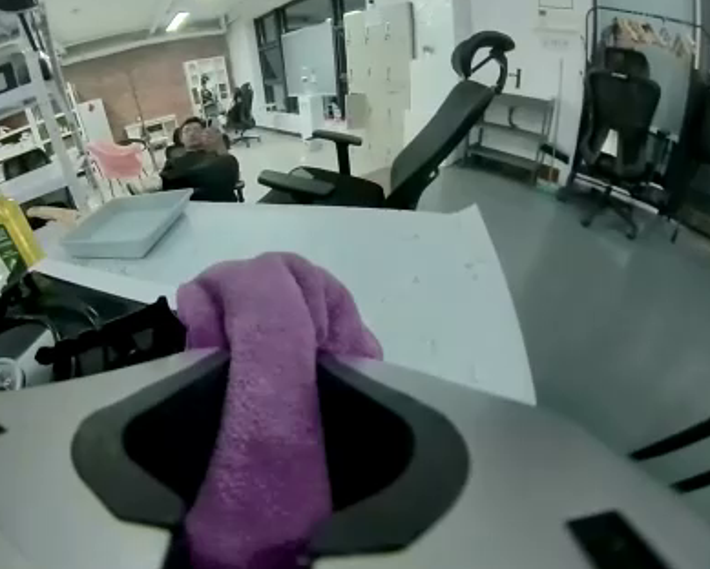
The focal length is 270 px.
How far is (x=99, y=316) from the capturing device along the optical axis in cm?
12.9

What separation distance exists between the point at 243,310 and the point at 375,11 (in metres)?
3.305

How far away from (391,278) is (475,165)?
2835 millimetres

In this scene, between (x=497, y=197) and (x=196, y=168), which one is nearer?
(x=196, y=168)

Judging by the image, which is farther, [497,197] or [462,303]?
[497,197]

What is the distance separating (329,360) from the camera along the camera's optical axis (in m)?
0.094

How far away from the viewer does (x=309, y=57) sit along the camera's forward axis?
11.802ft

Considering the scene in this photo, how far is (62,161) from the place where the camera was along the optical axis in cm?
63.3

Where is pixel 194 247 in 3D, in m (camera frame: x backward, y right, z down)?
(-0.325, -0.212, -0.044)

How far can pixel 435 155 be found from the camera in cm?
69.5

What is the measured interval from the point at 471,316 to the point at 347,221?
198 mm

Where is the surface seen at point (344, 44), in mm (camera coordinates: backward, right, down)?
(-3167, 57, -3488)

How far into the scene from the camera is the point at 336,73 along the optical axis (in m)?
3.488

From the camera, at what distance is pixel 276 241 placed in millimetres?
338

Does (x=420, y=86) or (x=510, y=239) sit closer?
(x=510, y=239)

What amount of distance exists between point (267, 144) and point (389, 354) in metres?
4.839

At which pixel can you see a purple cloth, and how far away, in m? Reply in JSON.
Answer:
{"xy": [272, 329], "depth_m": 0.090}

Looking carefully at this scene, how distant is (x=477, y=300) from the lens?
10.40 inches
